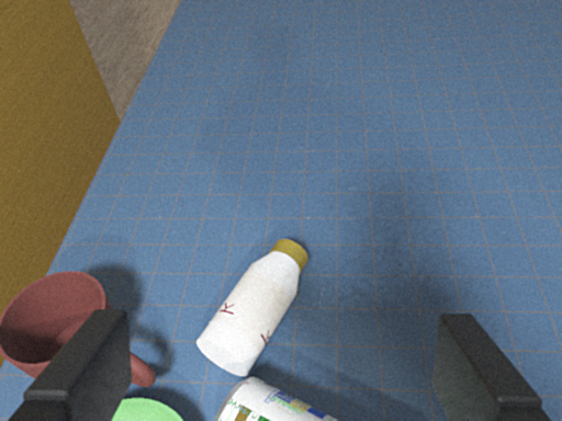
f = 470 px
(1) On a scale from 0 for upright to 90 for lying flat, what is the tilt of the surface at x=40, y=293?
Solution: approx. 4°
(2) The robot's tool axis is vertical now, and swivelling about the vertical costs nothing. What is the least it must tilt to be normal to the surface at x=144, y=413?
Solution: approx. 61°
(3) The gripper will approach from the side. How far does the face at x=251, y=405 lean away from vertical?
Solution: approx. 79°
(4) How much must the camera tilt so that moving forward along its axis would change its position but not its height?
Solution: approx. 47°
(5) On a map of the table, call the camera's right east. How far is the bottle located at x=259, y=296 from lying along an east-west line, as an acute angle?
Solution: approx. 61°
